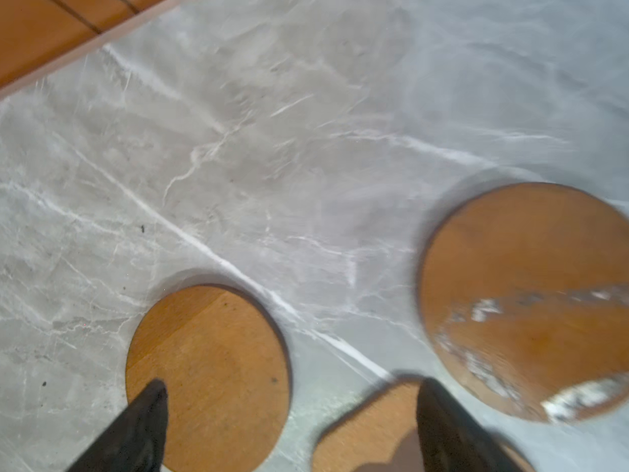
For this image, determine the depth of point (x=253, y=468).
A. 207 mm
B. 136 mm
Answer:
A
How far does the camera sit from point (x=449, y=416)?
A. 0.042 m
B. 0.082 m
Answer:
B
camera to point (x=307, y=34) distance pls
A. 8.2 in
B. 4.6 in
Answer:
A
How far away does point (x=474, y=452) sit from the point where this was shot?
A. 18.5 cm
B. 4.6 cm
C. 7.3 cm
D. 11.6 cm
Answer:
C
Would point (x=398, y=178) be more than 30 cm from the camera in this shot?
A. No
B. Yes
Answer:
A
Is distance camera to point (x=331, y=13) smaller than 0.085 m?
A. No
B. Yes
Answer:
A
